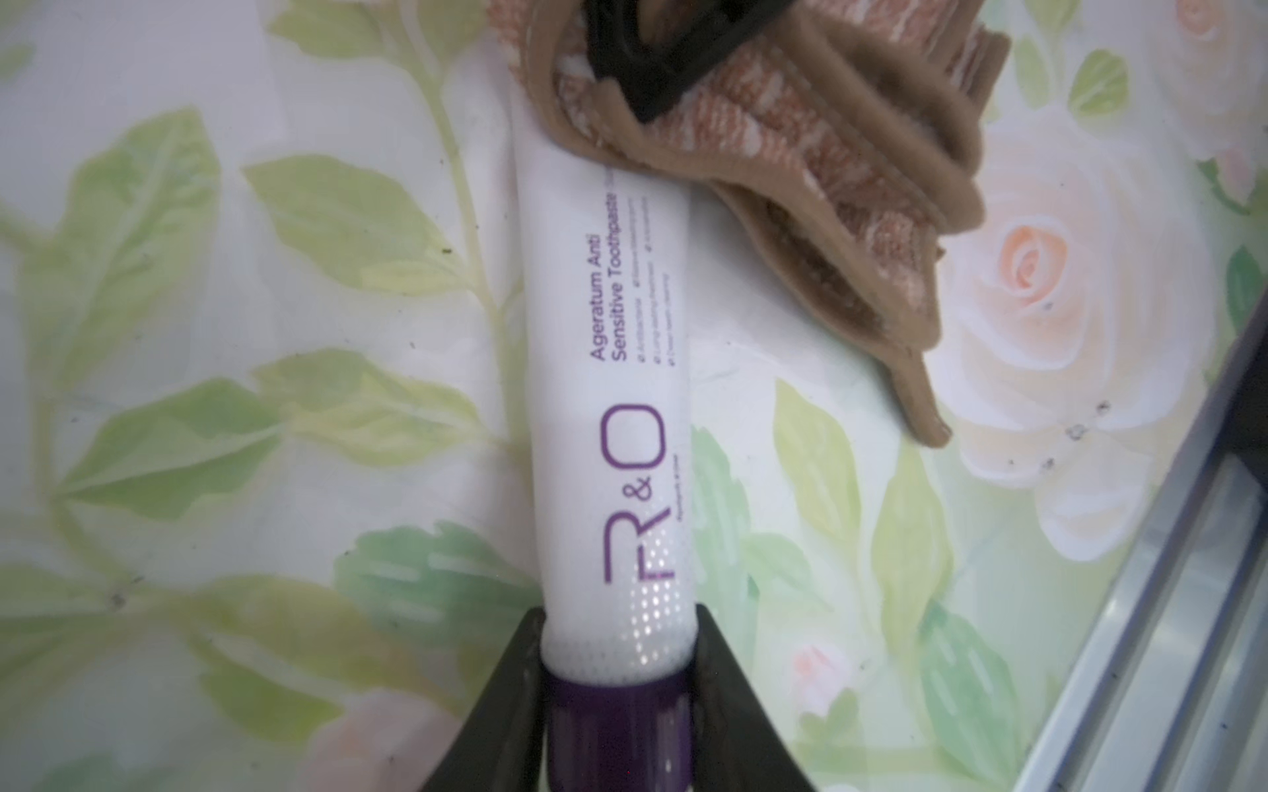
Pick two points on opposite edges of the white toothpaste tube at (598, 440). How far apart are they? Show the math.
Actual span ~ 3.3 cm
Opposite edges: (532, 444), (689, 436)
Apparent span = sqrt((689 - 532)**2 + (444 - 436)**2) = 157 px
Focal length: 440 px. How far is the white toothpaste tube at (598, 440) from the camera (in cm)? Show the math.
Distance = focal length * actual span / apparent span = 440 * 3.3 / 157 = 9.2 cm
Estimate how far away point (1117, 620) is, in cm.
13.3
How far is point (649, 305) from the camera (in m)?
0.095
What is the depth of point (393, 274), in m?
0.100
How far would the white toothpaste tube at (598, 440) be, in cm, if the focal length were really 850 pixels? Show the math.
Distance = focal length * actual span / apparent span = 850 * 3.3 / 157 = 17.9 cm
